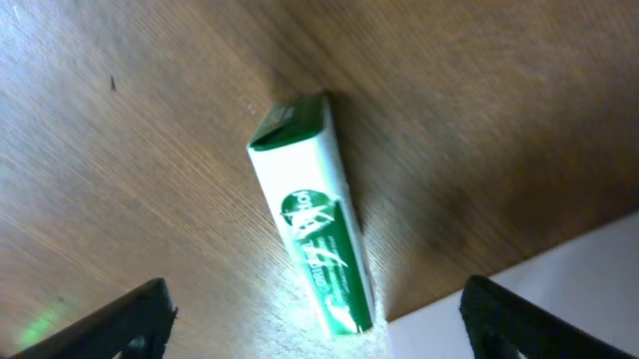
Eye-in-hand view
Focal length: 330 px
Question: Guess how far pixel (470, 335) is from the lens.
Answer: ~92 mm.

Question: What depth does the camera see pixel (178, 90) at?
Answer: ~148 mm.

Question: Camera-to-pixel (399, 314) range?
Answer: ~207 mm.

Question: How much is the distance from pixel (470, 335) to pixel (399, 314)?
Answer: ~123 mm.

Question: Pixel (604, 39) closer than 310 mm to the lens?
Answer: Yes.

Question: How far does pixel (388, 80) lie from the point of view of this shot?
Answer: ~144 mm.

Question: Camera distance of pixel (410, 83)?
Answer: ~144 mm.

